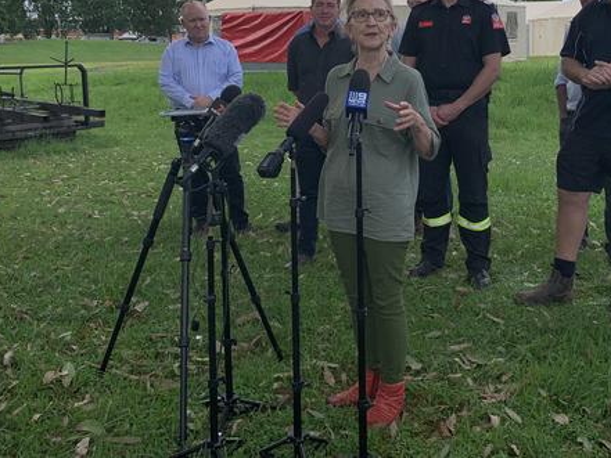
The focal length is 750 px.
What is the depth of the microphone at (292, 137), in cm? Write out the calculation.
Edges: (326, 94), (261, 177)
Physical size across the line of sight ≈ 40.9 cm
Size in the image = √((326 - 261)² + (177 - 94)²) = 105 px
Distance from the camera = focal length · physical size / size in the image = 750 · 40.9 / 105 = 292.1 cm
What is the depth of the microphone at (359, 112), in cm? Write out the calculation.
Edges: (362, 69), (351, 154)
Physical size across the line of sight ≈ 32.9 cm
Size in the image = √((362 - 351)² + (154 - 69)²) = 86 px
Distance from the camera = focal length · physical size / size in the image = 750 · 32.9 / 86 = 286.9 cm
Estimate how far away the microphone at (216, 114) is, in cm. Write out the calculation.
Edges: (227, 85), (218, 138)
Physical size across the line of sight ≈ 25.0 cm
Size in the image = √((227 - 218)² + (138 - 85)²) = 54 px
Distance from the camera = focal length · physical size / size in the image = 750 · 25.0 / 54 = 347.2 cm
